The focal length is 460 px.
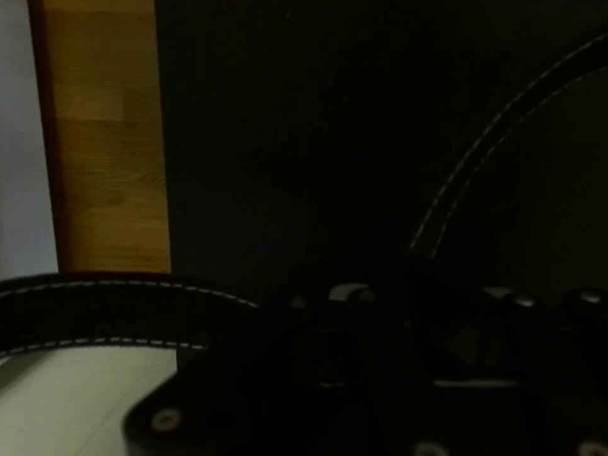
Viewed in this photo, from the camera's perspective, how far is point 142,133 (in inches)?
32.02

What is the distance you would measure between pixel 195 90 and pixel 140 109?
1.769 feet

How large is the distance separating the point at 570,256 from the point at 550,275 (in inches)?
0.74

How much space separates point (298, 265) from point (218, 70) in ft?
0.477

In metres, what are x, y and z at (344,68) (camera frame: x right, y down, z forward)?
(0.025, -0.101, 0.295)

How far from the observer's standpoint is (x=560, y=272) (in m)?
0.326

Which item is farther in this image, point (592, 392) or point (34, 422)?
point (34, 422)

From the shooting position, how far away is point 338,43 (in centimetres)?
29.0

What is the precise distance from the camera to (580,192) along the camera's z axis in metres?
0.305

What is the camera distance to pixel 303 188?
1.063 feet

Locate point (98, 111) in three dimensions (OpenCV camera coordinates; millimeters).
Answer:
(-356, -202, 813)

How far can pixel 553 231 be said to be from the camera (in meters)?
0.317

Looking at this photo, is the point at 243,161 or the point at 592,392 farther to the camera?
the point at 243,161

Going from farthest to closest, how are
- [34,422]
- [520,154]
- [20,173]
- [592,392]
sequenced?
1. [20,173]
2. [34,422]
3. [520,154]
4. [592,392]

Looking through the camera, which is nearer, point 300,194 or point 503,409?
point 503,409

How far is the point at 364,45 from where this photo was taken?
288 millimetres

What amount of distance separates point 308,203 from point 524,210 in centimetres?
14.8

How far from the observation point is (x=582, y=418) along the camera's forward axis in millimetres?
76

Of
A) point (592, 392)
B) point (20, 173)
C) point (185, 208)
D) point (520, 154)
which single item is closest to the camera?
point (592, 392)

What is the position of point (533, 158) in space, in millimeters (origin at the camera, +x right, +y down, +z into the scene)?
(150, -46, 301)

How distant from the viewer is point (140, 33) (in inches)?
30.09

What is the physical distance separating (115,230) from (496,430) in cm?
88.3

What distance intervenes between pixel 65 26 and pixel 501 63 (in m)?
0.756
